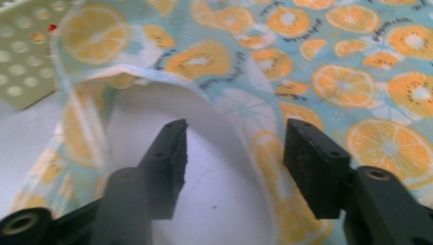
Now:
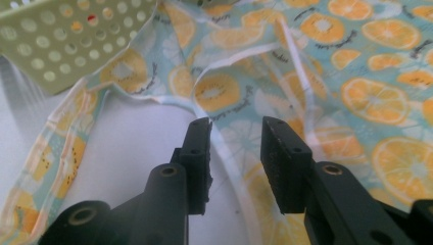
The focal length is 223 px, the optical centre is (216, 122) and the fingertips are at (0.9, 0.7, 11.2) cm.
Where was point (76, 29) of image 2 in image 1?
[37, 40]
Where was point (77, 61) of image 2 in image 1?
[42, 73]
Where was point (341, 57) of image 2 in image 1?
[309, 47]
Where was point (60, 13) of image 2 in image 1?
[18, 27]
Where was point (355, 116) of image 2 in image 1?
[328, 104]
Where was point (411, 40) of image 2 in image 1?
[371, 23]
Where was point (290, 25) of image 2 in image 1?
[257, 20]
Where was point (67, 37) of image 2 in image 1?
[29, 49]
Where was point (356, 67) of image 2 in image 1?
[324, 55]
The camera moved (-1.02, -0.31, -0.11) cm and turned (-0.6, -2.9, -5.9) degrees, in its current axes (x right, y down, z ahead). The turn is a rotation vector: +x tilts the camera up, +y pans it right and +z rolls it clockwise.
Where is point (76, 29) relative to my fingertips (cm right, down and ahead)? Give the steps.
Match in image 1: (37, 40)
Lens distortion: small
With the camera's turn undone = (37, 40) rotated by (0.6, 2.9, 5.9) degrees = (63, 24)
Parallax in x = 63 - 76 = -13 px
Pixels from centre = 63 - 216 = -153 px
Depth = (focal length × move right - pixels from centre × move ahead) / parallax = (223 × (-1.02) - (-153) × (-0.11)) / (-13) = (-227.46 - 16.83) / (-13) = -244.29 / (-13) = 18.8 cm
Right of the camera ≈ -11.9 cm
Down from the camera ≈ -8.0 cm
Offset = (right, down, depth) - fingertips = (-11.9, -8.0, 18.8) - (0.9, 0.7, 11.2) = (-12.8, -8.7, 7.6) cm
Would closing now pinch that exact spot? no
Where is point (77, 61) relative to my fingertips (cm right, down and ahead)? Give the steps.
Match in image 1: (42, 73)
Lens distortion: small
With the camera's turn undone = (42, 73) rotated by (0.6, 2.9, 5.9) degrees = (65, 56)
Parallax in x = 65 - 77 = -12 px
Pixels from centre = 65 - 216 = -151 px
Depth = (focal length × move right - pixels from centre × move ahead) / parallax = (223 × (-1.02) - (-151) × (-0.11)) / (-12) = (-227.46 - 16.61) / (-12) = -244.07 / (-12) = 20.3 cm
Right of the camera ≈ -12.8 cm
Down from the camera ≈ -5.6 cm
Offset = (right, down, depth) - fingertips = (-12.8, -5.6, 20.3) - (0.9, 0.7, 11.2) = (-13.7, -6.3, 9.1) cm
Would closing now pinch that exact spot? no
